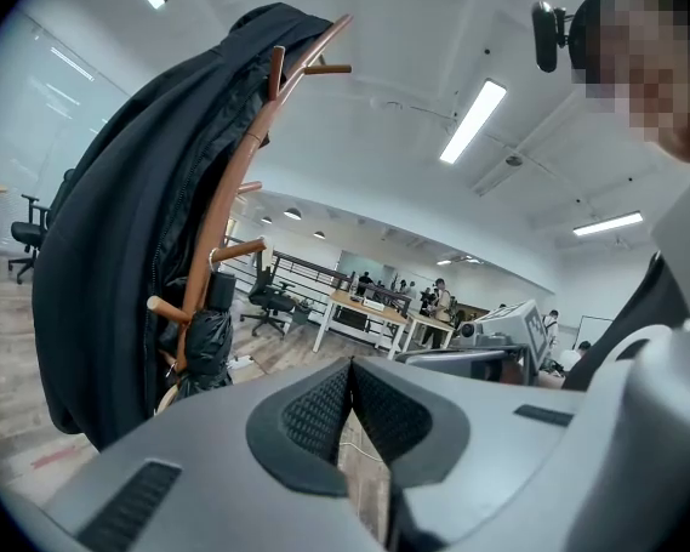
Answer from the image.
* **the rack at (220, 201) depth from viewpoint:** 0.234 meters
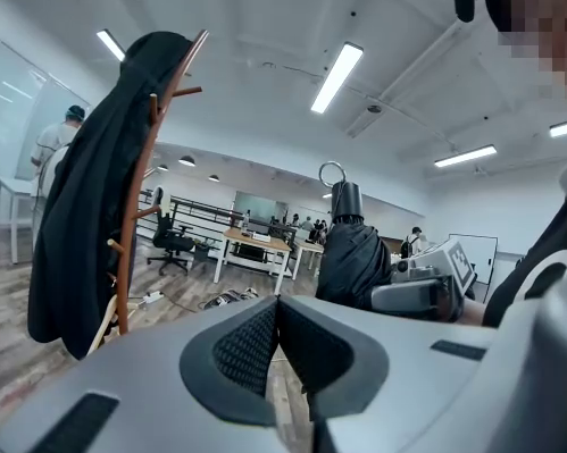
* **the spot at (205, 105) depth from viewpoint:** 2.933 meters
